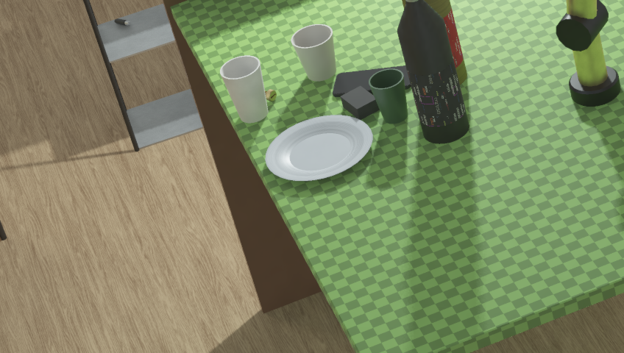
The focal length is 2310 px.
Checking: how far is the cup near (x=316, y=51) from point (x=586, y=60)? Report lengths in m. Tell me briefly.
0.57 m or so.
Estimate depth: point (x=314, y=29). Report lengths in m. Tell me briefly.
Estimated at 4.56 m.
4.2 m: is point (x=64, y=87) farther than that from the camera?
Yes
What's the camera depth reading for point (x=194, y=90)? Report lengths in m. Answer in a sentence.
Point (x=194, y=90) sits about 5.06 m away.
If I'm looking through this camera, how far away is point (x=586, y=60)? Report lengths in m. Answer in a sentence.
That's 4.22 m.
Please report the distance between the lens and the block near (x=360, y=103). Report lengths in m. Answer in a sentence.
The depth is 4.41 m.
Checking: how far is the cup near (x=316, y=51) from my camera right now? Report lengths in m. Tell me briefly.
Roughly 4.50 m from the viewpoint.
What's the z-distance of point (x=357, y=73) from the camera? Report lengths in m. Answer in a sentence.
Its depth is about 4.53 m.
